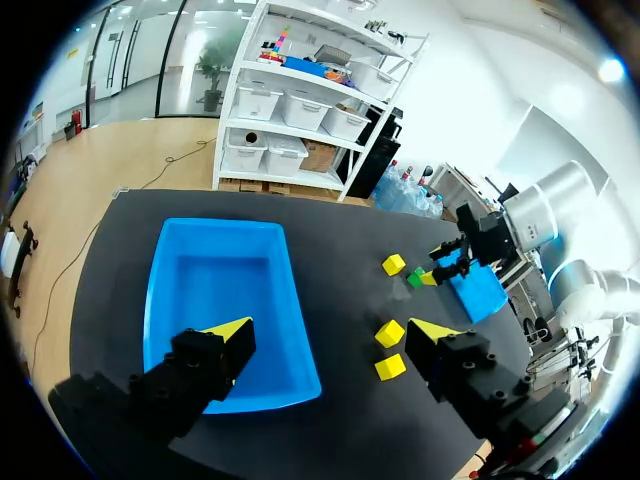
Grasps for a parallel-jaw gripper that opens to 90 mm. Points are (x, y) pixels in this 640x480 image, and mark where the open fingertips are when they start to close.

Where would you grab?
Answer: [[381, 254], [405, 277]]

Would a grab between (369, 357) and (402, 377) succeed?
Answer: Yes

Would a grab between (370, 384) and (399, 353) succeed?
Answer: Yes

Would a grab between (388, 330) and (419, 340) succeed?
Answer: No

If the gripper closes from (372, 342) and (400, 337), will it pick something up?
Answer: Yes

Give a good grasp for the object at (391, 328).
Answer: [[375, 325], [396, 345]]

